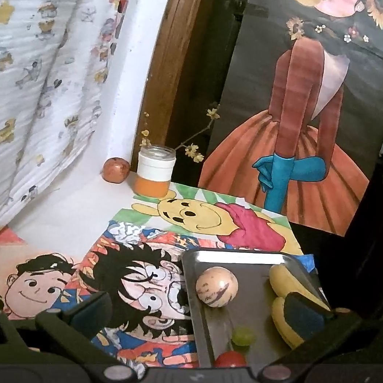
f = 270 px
How far do you reckon the white-and-orange jar at x=156, y=174 is from the small reddish fruit at x=115, y=170 in inches? 4.2 in
Which lies at the greater depth: the round speckled fruit at x=217, y=287 or the red fruit at x=230, y=360? The round speckled fruit
Edge to edge, how wide is the round speckled fruit at x=217, y=287 in inches? 2.0 in
How far from the camera would you say the green grape at x=244, y=336 is in inches? 11.2 in
